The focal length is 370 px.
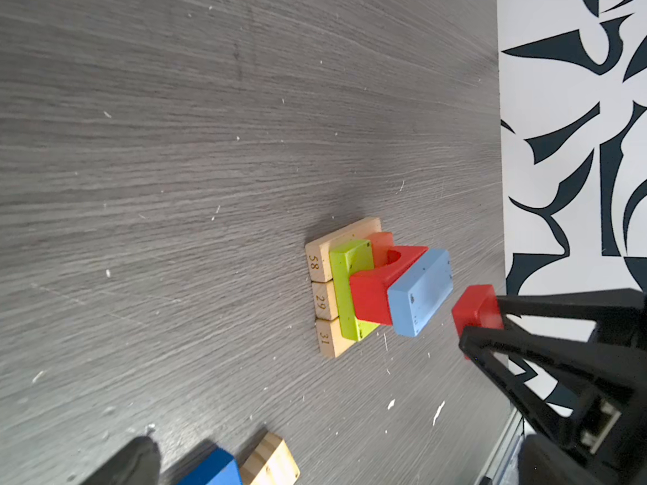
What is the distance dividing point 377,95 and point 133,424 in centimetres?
27.7

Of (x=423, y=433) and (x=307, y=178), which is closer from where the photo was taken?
(x=307, y=178)

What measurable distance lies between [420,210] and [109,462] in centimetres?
33.9

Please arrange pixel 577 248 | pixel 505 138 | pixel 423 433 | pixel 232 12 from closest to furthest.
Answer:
pixel 232 12 → pixel 423 433 → pixel 577 248 → pixel 505 138

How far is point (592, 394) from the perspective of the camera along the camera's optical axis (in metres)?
0.157

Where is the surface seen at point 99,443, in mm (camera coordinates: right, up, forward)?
(-93, -79, 157)

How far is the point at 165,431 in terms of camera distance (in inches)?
7.03

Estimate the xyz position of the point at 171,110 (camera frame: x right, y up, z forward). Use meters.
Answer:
(-0.073, 0.059, 0.180)

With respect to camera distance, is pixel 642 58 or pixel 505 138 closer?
pixel 642 58

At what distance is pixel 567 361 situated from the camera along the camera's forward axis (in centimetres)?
15.7

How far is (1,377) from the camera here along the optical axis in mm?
134

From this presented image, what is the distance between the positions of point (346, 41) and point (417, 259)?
164mm

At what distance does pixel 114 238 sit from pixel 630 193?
675 mm

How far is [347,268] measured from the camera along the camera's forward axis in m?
0.242

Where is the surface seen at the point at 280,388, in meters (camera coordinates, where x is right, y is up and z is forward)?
(-0.027, -0.086, 0.235)

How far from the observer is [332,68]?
0.885 feet

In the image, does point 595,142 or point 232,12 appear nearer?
point 232,12

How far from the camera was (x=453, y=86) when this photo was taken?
1.441ft

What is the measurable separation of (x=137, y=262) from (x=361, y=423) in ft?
0.717

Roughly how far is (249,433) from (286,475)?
0.034 meters

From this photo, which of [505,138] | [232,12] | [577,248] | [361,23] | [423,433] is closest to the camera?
[232,12]

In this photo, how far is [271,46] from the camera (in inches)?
8.91

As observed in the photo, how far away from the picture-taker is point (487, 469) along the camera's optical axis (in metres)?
0.547
